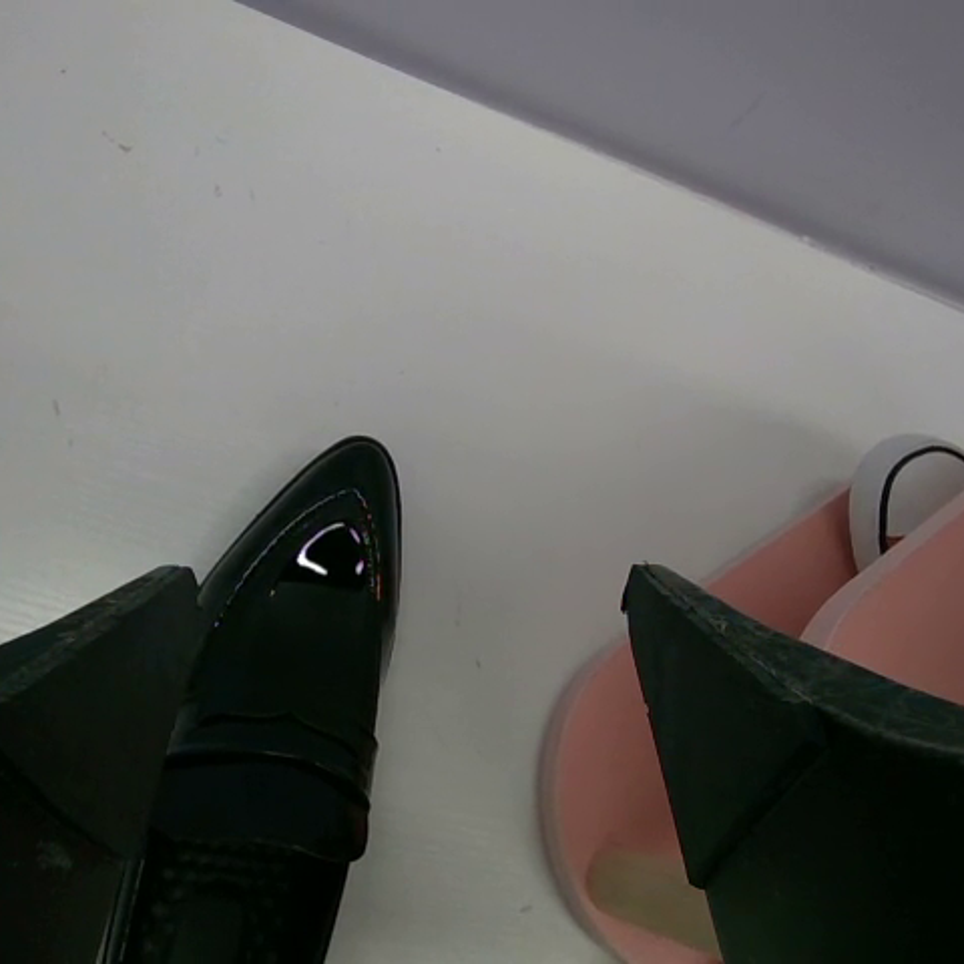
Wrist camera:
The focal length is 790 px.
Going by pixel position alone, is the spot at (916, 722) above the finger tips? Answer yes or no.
No
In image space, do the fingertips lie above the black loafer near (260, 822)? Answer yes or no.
Yes
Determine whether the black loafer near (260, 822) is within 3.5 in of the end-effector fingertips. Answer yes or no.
No
